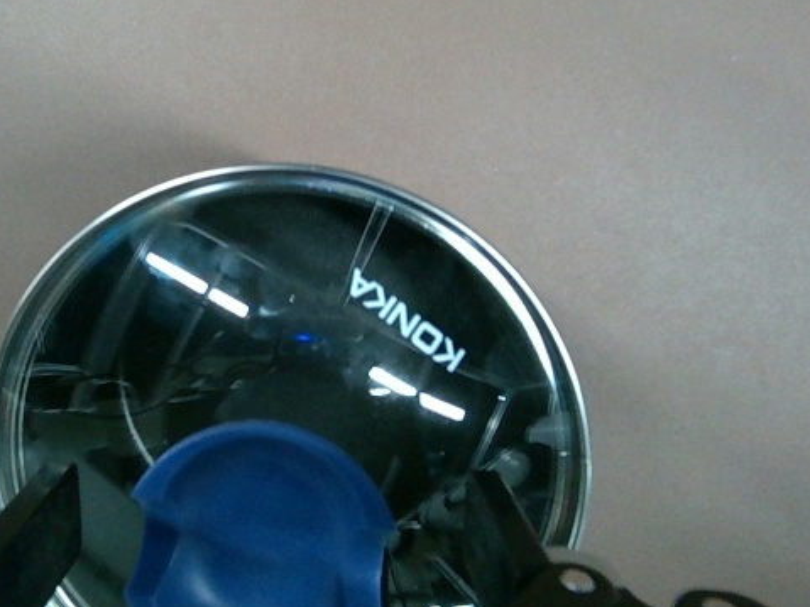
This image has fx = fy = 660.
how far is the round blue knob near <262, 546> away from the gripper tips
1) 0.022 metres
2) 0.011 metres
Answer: 2)
